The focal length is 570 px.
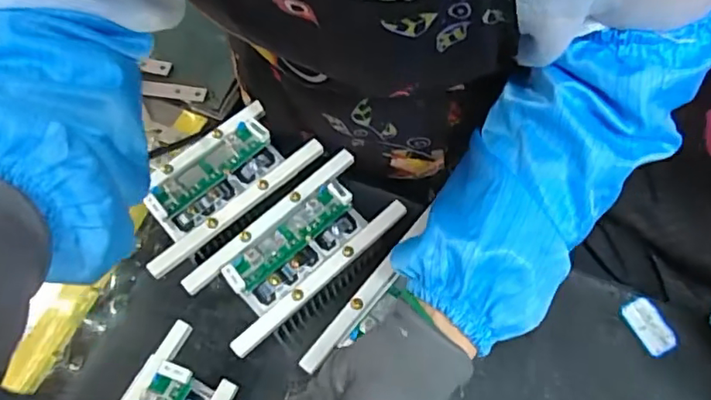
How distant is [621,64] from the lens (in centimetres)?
30.4

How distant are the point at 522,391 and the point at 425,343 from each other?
0.183 meters

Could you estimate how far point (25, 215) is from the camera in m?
0.231

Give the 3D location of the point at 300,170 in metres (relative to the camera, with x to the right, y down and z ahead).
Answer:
(-0.049, -0.027, 0.507)

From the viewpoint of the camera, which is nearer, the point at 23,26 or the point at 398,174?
the point at 23,26

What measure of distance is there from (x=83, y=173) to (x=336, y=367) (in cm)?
18.8

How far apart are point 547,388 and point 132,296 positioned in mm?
364

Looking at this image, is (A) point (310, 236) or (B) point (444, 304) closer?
(B) point (444, 304)

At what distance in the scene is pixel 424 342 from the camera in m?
0.331

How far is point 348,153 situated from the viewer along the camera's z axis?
20.11 inches

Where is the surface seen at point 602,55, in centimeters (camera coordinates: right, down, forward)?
(13.4, -7.8, 30.7)

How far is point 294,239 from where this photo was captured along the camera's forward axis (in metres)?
0.477

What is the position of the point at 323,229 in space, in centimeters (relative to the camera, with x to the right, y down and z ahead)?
(-2.7, 2.5, 48.4)

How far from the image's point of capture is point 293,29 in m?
0.288

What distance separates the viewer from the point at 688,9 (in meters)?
0.279

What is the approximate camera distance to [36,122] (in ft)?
0.806

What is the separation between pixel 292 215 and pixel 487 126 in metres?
0.191

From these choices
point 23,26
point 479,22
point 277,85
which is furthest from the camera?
point 277,85

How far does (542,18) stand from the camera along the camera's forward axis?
0.862ft

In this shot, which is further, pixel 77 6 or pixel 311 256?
pixel 311 256

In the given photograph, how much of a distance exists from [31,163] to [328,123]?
0.258 meters

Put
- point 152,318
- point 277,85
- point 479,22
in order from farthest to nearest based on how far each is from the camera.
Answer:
point 152,318 → point 277,85 → point 479,22

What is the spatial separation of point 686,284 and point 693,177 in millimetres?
148
